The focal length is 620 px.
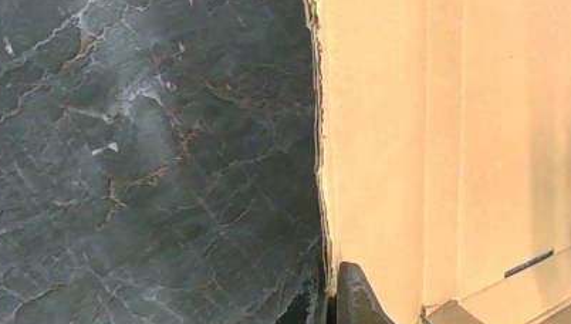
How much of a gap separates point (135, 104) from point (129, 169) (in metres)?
0.023

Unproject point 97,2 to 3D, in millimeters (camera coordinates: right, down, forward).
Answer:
(-63, -54, 218)

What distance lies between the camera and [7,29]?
20.2 cm

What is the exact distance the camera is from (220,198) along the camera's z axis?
0.774 ft

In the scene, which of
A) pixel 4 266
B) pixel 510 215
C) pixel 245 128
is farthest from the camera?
pixel 510 215

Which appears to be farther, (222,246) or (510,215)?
(510,215)

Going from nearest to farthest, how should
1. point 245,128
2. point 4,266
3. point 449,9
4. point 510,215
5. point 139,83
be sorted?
point 4,266, point 139,83, point 245,128, point 449,9, point 510,215

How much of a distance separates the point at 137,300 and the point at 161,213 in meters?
0.031

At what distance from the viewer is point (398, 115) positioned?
267 mm

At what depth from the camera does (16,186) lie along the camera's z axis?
0.198m

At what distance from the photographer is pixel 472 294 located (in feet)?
1.006

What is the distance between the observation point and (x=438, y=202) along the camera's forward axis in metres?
0.287

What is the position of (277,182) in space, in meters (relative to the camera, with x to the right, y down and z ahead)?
(-0.003, 0.009, 0.251)

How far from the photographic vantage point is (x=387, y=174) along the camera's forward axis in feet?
0.868

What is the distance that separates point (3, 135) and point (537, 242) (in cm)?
27.3

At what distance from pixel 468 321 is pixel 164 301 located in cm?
16.1

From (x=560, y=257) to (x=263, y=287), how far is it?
20.3 centimetres

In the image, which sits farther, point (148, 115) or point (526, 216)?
point (526, 216)

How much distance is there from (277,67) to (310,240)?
7.3cm

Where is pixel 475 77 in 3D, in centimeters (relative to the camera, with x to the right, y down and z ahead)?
(9.2, -4.1, 29.3)

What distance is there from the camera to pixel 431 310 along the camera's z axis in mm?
288

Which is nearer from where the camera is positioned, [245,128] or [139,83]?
[139,83]

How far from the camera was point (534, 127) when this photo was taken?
0.323m
